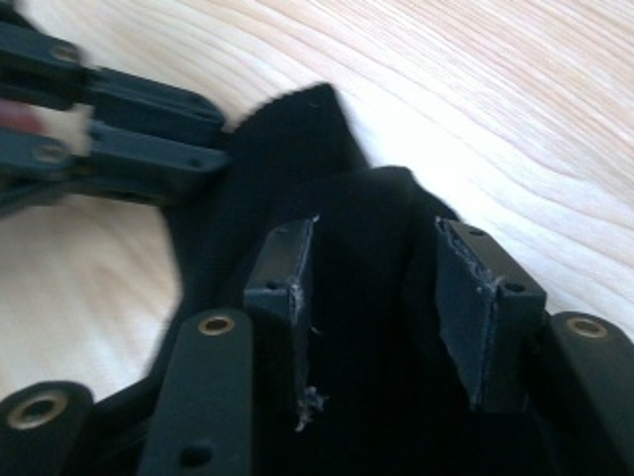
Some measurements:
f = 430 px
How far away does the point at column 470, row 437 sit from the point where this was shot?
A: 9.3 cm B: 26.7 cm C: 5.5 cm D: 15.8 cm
A: 9.3 cm
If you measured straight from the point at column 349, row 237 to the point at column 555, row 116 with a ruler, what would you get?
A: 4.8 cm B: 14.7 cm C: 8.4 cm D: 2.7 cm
C: 8.4 cm
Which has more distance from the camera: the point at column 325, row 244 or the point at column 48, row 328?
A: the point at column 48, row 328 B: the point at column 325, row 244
A: the point at column 48, row 328
